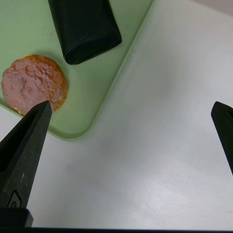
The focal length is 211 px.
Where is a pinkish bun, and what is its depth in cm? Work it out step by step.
Pixel: (33, 82)
Edge pixels: (1, 88), (66, 80)
Size in the image = sqrt((66 - 1)^2 + (88 - 80)^2) = 65 px
Real size ≈ 7.2 cm
Distance = focal length * real size / size in the image = 211 * 7.2 / 65 = 23.4 cm
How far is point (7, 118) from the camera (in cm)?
28.8
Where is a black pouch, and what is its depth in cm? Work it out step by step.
Pixel: (84, 26)
Edge pixels: (57, 33), (114, 17)
Size in the image = sqrt((114 - 57)^2 + (33 - 17)^2) = 59 px
Real size ≈ 7.0 cm
Distance = focal length * real size / size in the image = 211 * 7.0 / 59 = 25.0 cm
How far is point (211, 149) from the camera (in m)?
0.25
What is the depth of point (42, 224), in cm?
27.8
